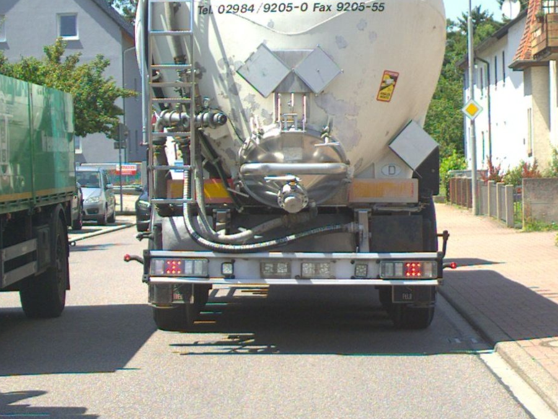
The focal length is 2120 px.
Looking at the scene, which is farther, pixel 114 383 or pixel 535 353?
pixel 535 353

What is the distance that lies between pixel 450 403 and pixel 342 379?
1.68 m

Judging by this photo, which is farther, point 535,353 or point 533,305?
point 533,305

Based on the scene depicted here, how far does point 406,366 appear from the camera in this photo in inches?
618

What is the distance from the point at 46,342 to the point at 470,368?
420 centimetres

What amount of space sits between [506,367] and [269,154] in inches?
96.4

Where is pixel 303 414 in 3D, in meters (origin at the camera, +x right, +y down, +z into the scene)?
(0.14, 1.21, 12.67)

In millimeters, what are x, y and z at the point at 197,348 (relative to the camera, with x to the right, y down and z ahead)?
(-657, 1107, 17131)

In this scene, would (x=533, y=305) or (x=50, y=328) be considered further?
(x=533, y=305)

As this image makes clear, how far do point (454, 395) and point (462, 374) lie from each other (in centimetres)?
144

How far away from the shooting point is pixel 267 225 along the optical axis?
16898mm

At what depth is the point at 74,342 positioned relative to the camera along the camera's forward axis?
17.9 meters

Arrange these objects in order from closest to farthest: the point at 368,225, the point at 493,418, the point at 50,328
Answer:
the point at 493,418 → the point at 368,225 → the point at 50,328

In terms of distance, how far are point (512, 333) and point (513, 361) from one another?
1.87 meters

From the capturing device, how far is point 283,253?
16.1 meters

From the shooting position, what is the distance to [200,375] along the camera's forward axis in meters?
15.0

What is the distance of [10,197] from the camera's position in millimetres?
16086

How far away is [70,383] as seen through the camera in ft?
47.2

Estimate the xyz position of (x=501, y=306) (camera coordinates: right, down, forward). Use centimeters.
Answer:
(222, 96, 2115)

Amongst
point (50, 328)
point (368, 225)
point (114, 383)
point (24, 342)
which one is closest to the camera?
point (114, 383)

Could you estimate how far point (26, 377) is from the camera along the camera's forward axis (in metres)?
15.0

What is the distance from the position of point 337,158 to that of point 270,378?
2.21 metres

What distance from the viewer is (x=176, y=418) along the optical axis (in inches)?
490
